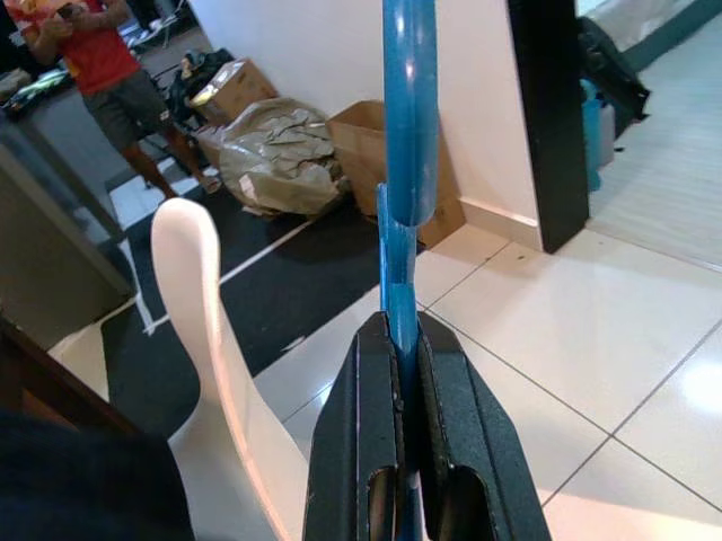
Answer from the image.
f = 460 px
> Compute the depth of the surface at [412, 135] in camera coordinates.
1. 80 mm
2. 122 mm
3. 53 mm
1. 80 mm
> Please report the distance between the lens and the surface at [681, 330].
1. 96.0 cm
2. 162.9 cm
1. 96.0 cm
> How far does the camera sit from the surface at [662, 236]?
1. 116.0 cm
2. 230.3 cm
1. 116.0 cm
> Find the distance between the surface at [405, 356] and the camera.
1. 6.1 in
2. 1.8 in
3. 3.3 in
3. 3.3 in
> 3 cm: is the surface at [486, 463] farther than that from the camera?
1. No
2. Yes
2. Yes
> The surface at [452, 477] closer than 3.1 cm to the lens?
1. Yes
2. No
2. No
